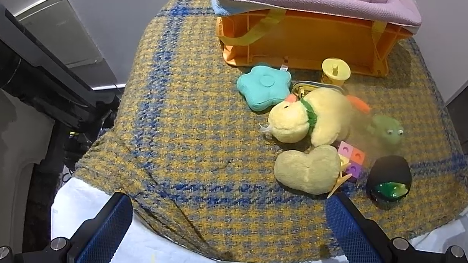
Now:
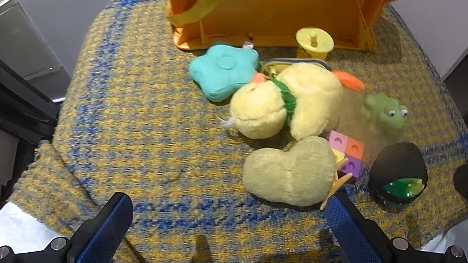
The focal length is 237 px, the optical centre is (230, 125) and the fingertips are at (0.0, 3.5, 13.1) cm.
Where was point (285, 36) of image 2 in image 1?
[313, 60]
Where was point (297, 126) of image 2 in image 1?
[315, 137]
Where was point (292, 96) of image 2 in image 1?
[314, 114]
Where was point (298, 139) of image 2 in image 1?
[316, 146]
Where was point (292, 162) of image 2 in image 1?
[310, 161]
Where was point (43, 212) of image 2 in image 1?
[111, 186]
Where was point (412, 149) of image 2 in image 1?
[402, 162]
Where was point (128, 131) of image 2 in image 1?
[185, 127]
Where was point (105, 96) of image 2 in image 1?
[165, 97]
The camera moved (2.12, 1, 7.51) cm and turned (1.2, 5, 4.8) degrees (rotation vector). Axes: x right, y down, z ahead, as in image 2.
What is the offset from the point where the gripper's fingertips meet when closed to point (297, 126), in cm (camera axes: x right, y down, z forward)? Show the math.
In image 1: (315, 137)
Lens distortion: small
Without the rotation = (315, 137) rotated by (-1.2, -5, -4.8) degrees = (293, 135)
Parallax in y = 135 - 126 = 9 px, too small to triangulate
Depth by eye ≈ 17.8 cm
Right of the camera ≈ 5.2 cm
Down from the camera ≈ 0.1 cm
From the fingertips = (right, down, depth) - fingertips = (5.2, 0.1, 17.8) - (0.0, 3.5, 13.1) = (5.2, -3.4, 4.7) cm
Between the fingers? no
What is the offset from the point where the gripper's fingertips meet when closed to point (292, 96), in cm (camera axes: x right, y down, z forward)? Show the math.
In image 1: (314, 114)
Lens distortion: small
Without the rotation = (314, 114) rotated by (-1.2, -5, -4.8) degrees = (290, 113)
Parallax in y = 113 - 96 = 17 px
Pixels from centre = 113 - 125 = -12 px
Depth = (focal length · move down - pixels from centre · move ahead) / parallax = (237 · 1 - (-12) · 7.51) / 17 = (237 - (-90.12)) / 17 = 327.12 / 17 = 19.2 cm
Right of the camera ≈ 5.2 cm
Down from the camera ≈ -2.4 cm
From the fingertips = (right, down, depth) - fingertips = (5.2, -2.4, 19.2) - (0.0, 3.5, 13.1) = (5.2, -5.9, 6.1) cm
Between the fingers? no
